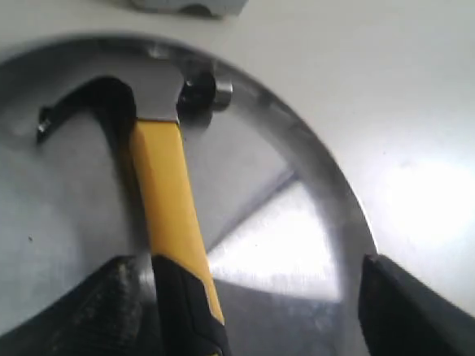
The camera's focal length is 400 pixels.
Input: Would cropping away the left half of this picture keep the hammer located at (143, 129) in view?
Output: no
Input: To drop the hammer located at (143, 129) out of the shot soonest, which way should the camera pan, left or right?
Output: right
